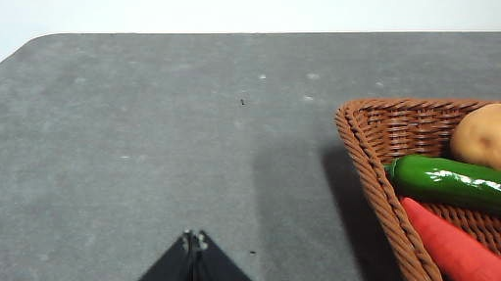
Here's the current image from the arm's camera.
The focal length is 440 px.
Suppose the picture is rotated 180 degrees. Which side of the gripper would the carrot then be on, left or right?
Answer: Left.
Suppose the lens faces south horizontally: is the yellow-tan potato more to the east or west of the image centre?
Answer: West.
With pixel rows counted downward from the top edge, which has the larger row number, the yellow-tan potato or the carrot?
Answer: The carrot.
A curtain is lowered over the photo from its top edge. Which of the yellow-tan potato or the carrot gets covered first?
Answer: The yellow-tan potato.
